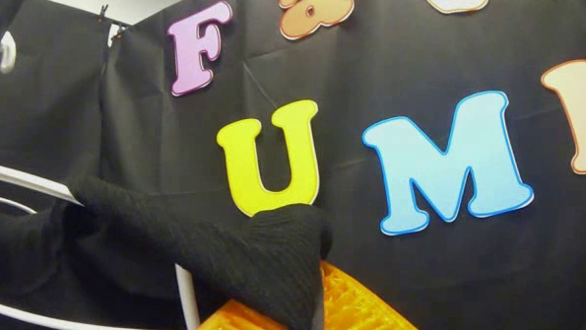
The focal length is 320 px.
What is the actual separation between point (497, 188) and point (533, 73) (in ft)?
1.065

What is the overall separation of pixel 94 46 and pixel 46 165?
590 mm

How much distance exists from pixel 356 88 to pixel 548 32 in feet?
1.816

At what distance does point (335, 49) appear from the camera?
2.477ft

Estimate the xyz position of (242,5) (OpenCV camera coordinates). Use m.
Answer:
(-0.172, -0.585, 0.899)

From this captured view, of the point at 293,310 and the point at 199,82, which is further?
the point at 199,82

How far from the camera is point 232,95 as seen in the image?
86.4cm

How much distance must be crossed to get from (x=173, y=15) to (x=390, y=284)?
1.226 metres

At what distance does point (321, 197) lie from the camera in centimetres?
73.2

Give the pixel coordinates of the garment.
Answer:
(255,258)

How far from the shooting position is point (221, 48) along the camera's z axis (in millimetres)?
908

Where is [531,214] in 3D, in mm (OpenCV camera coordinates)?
(517, 143, 542)

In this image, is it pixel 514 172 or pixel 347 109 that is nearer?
pixel 514 172

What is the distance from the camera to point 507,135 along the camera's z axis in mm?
578

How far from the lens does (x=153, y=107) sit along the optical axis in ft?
3.228

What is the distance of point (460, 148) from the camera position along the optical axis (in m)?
0.623

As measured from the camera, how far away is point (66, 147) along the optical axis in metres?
0.908

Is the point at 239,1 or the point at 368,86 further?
the point at 239,1
